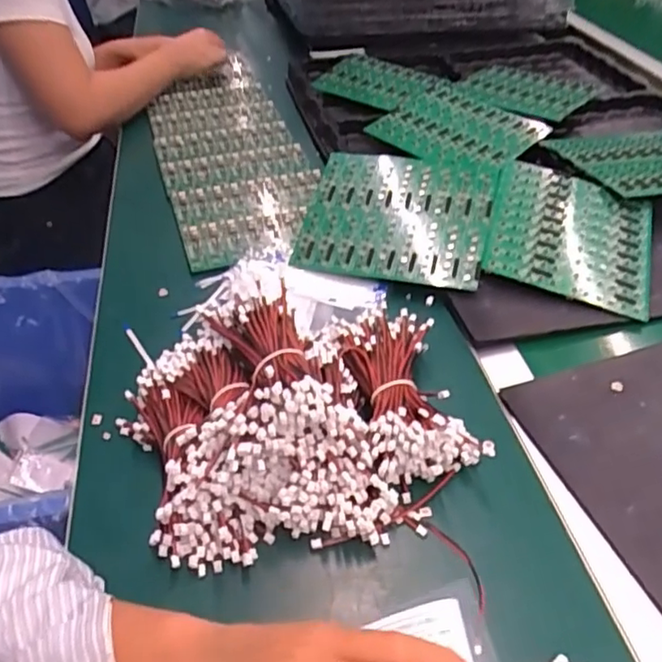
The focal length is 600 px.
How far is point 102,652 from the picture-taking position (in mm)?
271

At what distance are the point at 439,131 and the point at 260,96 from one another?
1.046ft

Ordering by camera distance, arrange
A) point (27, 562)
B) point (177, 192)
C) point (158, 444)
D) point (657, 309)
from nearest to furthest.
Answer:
point (27, 562), point (158, 444), point (657, 309), point (177, 192)

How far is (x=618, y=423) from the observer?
49.0 cm

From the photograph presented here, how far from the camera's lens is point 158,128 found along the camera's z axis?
0.901 m

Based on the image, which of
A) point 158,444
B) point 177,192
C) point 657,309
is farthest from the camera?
point 177,192

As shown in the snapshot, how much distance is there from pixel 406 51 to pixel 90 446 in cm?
89.3

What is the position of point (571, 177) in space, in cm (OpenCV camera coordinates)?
(28.2, -18.0, 70.7)

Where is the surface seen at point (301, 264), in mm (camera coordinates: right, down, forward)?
(-32, -71, 641)

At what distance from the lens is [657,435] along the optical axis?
481 millimetres

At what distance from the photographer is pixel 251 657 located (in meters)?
0.248

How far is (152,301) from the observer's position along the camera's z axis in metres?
0.614

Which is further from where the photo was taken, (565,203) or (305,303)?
(565,203)

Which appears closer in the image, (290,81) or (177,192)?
(177,192)

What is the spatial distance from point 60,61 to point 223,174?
0.273 m

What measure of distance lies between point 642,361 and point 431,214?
0.834 ft

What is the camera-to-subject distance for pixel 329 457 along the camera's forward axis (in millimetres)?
421

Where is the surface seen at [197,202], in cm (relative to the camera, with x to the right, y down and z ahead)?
(-16.2, -15.6, 73.2)

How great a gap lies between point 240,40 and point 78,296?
0.798m

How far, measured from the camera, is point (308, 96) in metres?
0.916

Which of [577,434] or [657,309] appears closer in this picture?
[577,434]

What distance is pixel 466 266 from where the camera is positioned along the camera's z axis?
1.976 ft
